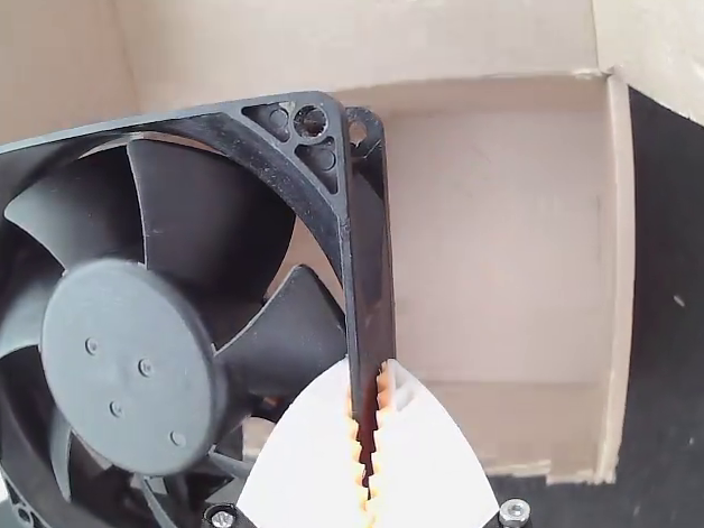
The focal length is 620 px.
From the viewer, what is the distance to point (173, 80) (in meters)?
0.204

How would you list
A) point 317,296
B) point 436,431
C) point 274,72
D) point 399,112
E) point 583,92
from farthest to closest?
point 399,112 > point 583,92 > point 274,72 > point 317,296 > point 436,431

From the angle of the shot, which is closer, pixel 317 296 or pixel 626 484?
pixel 317 296

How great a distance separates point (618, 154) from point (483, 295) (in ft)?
0.292

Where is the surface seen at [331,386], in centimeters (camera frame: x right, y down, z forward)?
(-0.5, 2.8, 14.0)

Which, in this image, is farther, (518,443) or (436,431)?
(518,443)

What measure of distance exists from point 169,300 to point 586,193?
18.2 cm

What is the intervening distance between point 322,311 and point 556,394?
157mm

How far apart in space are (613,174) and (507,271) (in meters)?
0.066

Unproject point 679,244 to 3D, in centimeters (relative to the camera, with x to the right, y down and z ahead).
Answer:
(14.4, -0.9, 23.7)

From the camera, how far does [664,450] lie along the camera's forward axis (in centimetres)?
24.8

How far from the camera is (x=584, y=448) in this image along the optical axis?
261mm

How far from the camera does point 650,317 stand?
0.246 meters

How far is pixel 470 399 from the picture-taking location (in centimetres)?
28.0

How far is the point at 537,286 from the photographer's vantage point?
0.262 metres

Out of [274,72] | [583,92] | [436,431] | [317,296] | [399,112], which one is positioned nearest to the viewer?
[436,431]

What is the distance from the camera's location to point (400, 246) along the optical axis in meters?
0.282

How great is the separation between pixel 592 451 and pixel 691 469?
56 mm

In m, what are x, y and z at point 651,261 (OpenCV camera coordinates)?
(0.131, -0.002, 0.243)

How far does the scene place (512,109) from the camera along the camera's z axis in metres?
0.255

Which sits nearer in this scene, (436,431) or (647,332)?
(436,431)

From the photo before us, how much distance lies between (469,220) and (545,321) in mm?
57

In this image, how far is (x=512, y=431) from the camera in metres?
0.272
